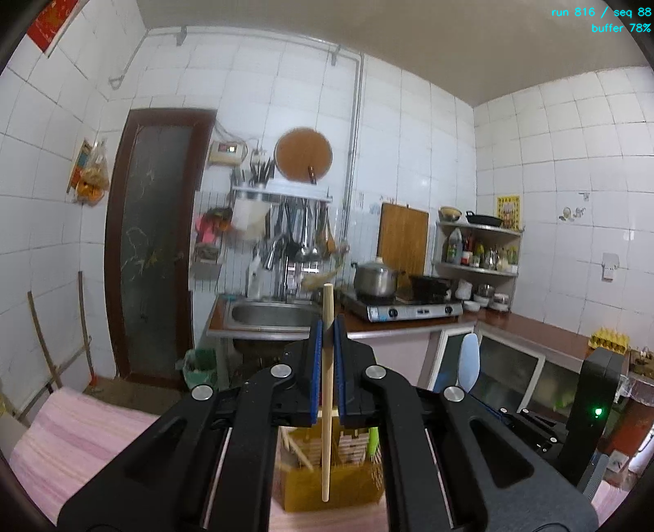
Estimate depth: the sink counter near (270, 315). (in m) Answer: 1.18 metres
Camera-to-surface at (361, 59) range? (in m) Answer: 1.51 metres
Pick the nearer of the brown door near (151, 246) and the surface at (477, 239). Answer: The brown door near (151, 246)
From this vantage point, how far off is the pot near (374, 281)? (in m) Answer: 1.31 metres
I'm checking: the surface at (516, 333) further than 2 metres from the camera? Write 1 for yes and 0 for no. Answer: 0
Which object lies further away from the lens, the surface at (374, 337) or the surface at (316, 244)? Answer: The surface at (316, 244)
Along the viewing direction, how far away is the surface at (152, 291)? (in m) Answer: 1.31 metres
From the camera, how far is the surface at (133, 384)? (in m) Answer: 1.24 metres
